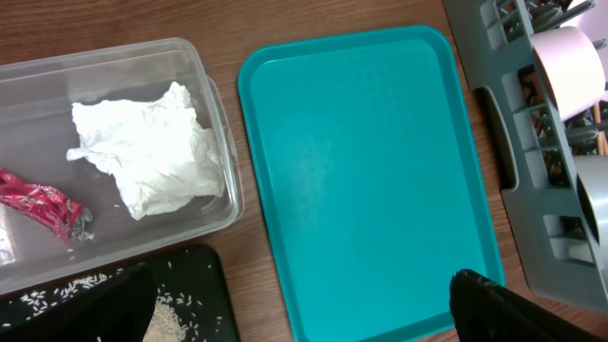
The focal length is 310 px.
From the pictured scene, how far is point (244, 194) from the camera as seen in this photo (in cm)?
39.1

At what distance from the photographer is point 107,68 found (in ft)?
0.975

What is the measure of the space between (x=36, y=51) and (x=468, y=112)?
0.570 metres

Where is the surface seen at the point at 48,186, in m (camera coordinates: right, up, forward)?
(-0.272, -0.016, 0.324)

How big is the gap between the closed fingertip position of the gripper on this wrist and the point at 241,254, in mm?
310

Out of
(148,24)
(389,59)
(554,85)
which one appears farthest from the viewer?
(389,59)

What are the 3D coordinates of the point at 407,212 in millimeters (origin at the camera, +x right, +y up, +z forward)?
(140, -55, 423)

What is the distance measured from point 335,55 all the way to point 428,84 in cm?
14.1

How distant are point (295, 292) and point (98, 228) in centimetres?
24.8

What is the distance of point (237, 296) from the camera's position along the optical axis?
38.3cm

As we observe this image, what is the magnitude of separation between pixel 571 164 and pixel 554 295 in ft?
0.613

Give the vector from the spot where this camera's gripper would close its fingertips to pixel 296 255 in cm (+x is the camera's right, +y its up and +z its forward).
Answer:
(-0.9, -7.3, 30.0)

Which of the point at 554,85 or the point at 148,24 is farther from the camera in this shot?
the point at 148,24

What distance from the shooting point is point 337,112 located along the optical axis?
41.5 cm

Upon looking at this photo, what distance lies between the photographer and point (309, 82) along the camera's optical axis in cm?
41.1

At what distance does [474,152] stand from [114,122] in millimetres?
464

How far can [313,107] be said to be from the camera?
0.410m

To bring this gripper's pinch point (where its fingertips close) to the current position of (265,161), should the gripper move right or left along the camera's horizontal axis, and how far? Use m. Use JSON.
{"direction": "left", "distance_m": 0.049}

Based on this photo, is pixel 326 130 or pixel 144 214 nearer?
pixel 144 214

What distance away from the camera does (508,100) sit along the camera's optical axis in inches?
15.87

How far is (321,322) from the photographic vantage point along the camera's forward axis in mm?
395

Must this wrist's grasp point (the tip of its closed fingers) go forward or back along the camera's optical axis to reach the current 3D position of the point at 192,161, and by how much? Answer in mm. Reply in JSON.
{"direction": "forward", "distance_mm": 252}

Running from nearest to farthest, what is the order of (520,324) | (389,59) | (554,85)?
1. (520,324)
2. (554,85)
3. (389,59)

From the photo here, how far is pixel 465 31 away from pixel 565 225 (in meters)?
0.290

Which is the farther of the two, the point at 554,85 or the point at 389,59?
the point at 389,59

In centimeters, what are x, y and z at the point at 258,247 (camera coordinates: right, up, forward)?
(-5.8, -9.5, 39.1)

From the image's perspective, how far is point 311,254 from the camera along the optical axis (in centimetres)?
39.8
